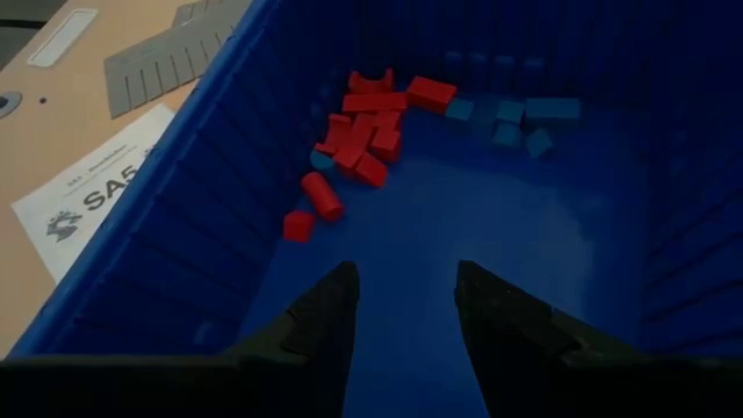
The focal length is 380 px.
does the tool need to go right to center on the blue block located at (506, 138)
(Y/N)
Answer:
Y.
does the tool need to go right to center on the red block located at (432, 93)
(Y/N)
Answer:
Y.
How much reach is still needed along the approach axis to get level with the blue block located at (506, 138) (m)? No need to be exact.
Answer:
The blue block located at (506, 138) is 0.36 metres ahead.
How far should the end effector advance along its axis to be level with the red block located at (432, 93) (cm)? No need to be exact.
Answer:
About 42 centimetres.
